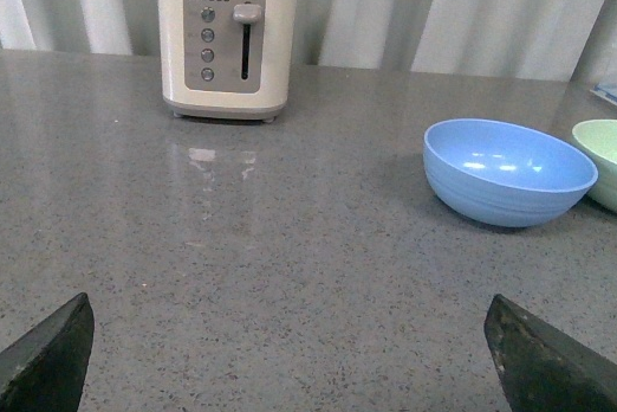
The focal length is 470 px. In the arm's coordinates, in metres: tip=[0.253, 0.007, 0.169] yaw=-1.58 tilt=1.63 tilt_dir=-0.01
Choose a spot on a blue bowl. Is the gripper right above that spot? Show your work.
Blue bowl: pixel (523, 169)
Where the gripper would land: below the picture
Offset right in the picture ≈ 0.254 m
Offset up in the picture ≈ 0.318 m
Picture right, in the arm's axes = (cos(yaw), sin(yaw)) = (cos(-1.58), sin(-1.58)) = (-0.009, -1.000)
Picture up, in the arm's axes = (-sin(yaw), cos(yaw)) = (1.000, -0.009)
Move = offset right × picture right + offset up × picture up = 0.254 × (-0.009, -1.000) + 0.318 × (1.000, -0.009) = (0.316, -0.257) m
Target = tip + move = (0.253, 0.007) + (0.316, -0.257) = (0.569, -0.250) m
Length of the move = √(0.316² + (-0.257)²) = 0.407 m
Lined up (within 0.02 m)? 0.407 ≥ 0.02, so no
